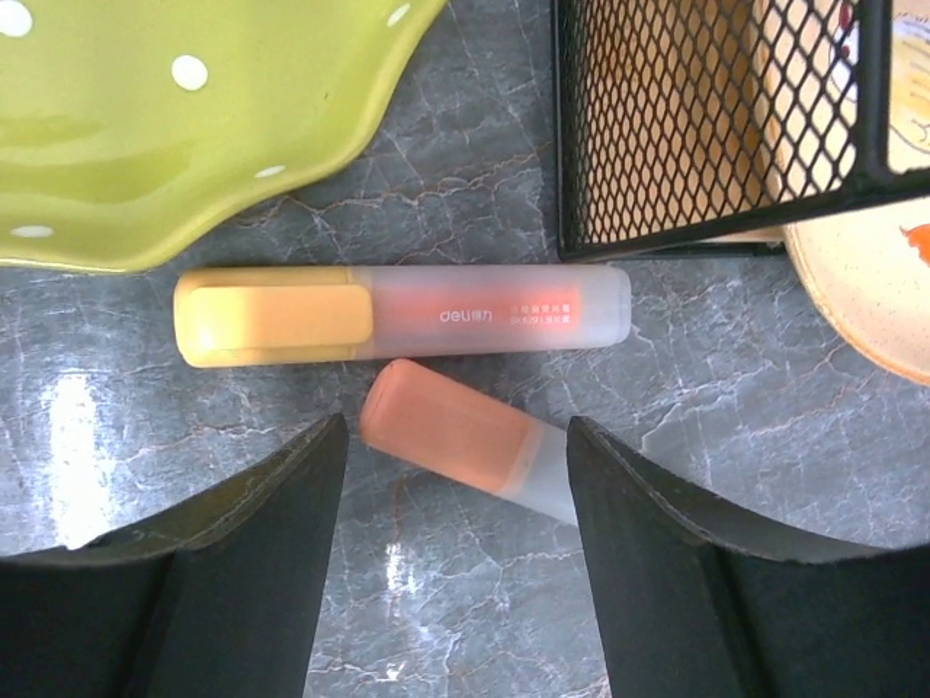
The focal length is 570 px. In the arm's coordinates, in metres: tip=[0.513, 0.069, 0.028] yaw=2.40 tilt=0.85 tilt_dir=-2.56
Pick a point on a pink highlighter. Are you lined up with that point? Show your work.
Pink highlighter: pixel (427, 420)
Where the gripper would land if lowered straight down: (454, 430)
Error right in the image ~ -0.008 m
Error up in the image ~ 0.004 m
Image right, in the arm's axes = (cos(yaw), sin(yaw)) = (cos(2.40), sin(2.40)) = (-0.737, 0.675)
Image up, in the arm's axes = (-sin(yaw), cos(yaw)) = (-0.675, -0.737)
Move = error right * image right + error up * image up = -0.008 * (-0.737, 0.675) + 0.004 * (-0.675, -0.737) = (0.003, -0.008) m
Goal = tip + move = (0.513, 0.069) + (0.003, -0.008) = (0.516, 0.061) m
Length of the move = sqrt(0.003**2 + (-0.008)**2) = 0.009 m
Lined up (within 0.02 m)? 0.009 < 0.02, so yes
